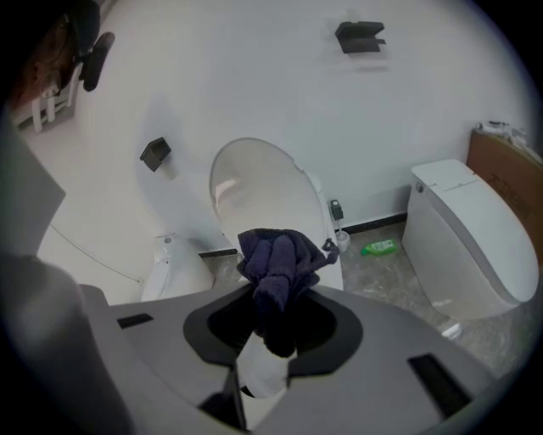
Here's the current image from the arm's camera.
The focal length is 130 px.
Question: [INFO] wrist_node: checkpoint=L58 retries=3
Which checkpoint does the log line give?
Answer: The log line gives checkpoint L58.

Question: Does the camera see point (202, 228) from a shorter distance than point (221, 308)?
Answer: no

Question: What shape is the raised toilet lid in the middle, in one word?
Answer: Oval

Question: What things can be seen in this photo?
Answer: There are white toilets, a dark bunched-up cloth held by the gripper, a green item on the floor, a brown box, and dark fixtures on a white wall.

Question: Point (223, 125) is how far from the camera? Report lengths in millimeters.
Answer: approximately 501 millimeters

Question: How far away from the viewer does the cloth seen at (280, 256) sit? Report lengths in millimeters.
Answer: approximately 93 millimeters

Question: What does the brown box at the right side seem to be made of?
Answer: It seems to be made of cardboard.

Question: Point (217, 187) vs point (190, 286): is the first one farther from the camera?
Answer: no

